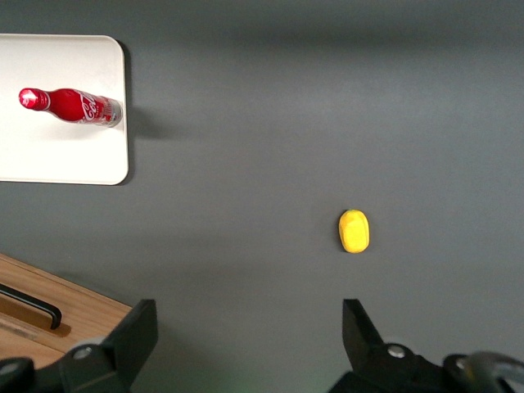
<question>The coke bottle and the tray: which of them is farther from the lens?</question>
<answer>the tray</answer>
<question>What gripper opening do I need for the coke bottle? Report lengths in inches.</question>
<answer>~1.9 in</answer>
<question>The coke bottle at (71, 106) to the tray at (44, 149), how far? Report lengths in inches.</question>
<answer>~8.0 in</answer>
